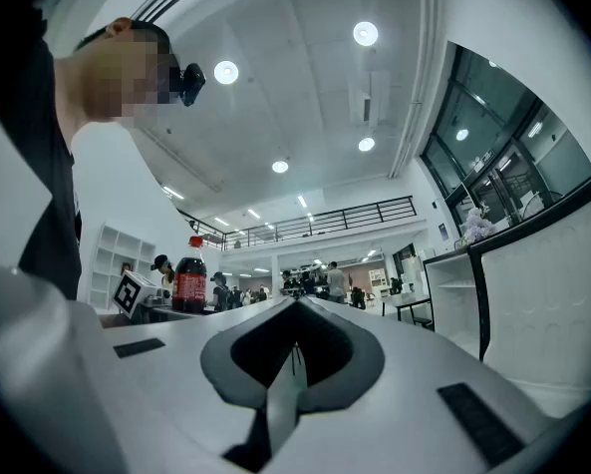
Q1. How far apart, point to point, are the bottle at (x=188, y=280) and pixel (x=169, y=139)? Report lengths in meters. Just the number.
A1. 5.75

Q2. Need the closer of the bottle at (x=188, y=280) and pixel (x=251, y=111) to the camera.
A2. bottle at (x=188, y=280)

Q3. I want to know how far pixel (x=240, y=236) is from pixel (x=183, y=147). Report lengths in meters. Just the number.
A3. 4.18

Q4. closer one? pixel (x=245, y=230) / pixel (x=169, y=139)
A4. pixel (x=169, y=139)

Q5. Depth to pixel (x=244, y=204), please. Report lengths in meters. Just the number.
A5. 6.22

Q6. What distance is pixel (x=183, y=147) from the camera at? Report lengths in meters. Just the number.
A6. 3.69

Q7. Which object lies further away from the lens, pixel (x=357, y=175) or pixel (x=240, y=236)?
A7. pixel (x=240, y=236)

